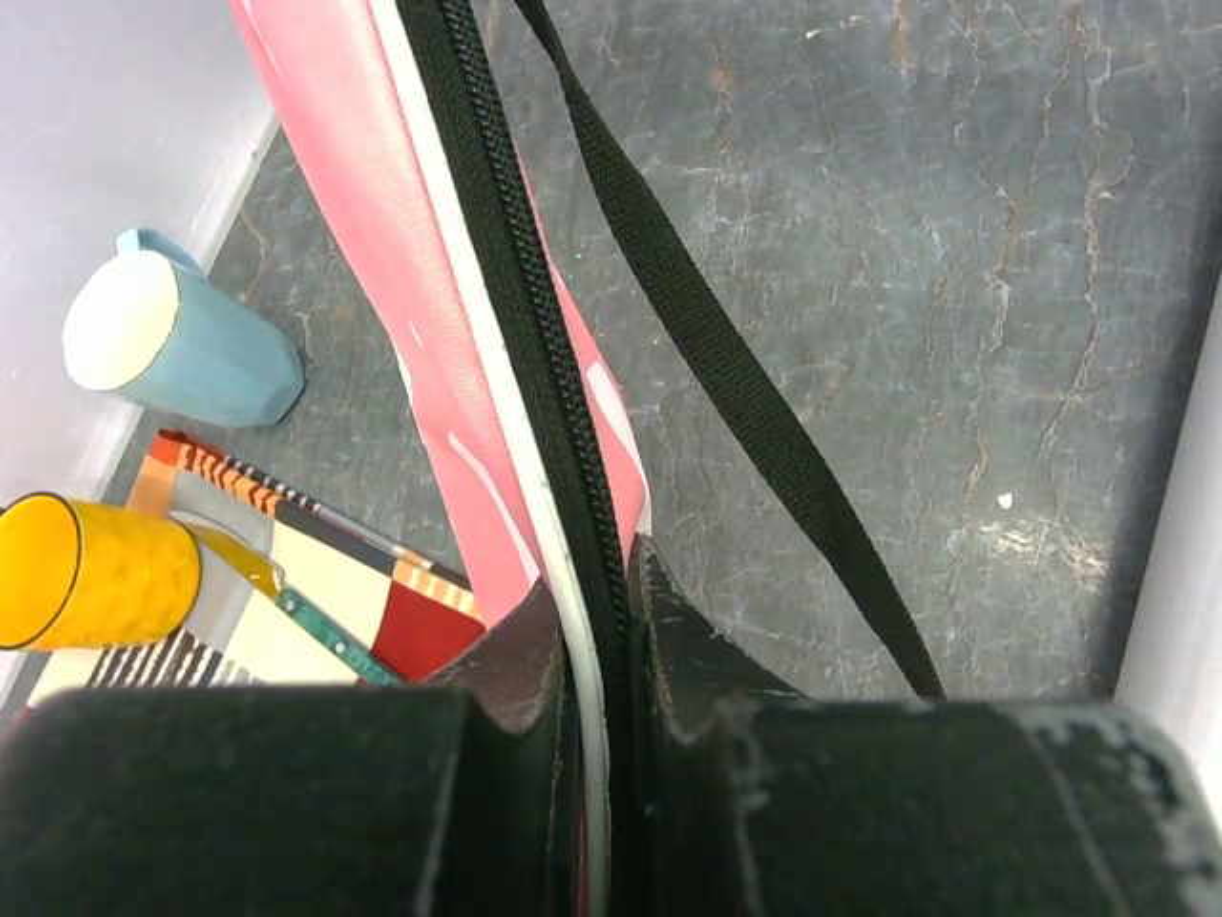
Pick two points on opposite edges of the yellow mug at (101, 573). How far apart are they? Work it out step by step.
Physical span: about 8.1 cm
Edge pixels: (101, 505), (101, 644)
Apparent span = 644 - 505 = 139 px
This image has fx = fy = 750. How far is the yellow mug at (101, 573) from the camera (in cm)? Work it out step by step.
Distance from the camera = focal length * physical span / apparent span = 750 * 8.1 / 139 = 43.7 cm
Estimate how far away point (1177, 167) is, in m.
0.35
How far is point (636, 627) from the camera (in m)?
0.10
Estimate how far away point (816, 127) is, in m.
0.42
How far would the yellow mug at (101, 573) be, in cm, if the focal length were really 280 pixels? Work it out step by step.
Distance from the camera = focal length * physical span / apparent span = 280 * 8.1 / 139 = 16.3 cm
